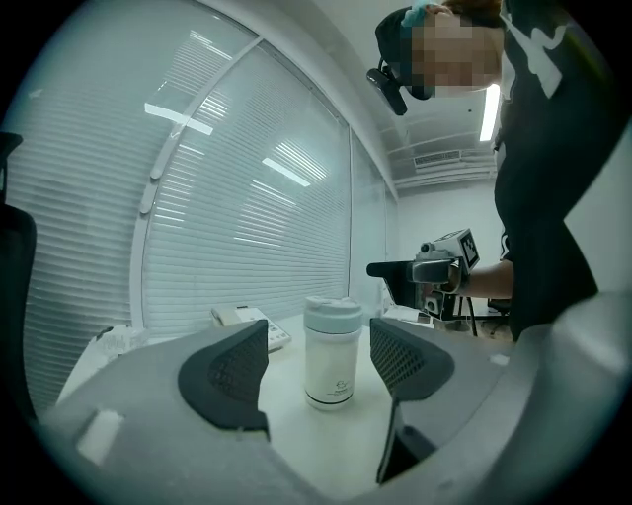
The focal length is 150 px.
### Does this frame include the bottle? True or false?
True

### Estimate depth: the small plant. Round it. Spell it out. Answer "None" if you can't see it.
None

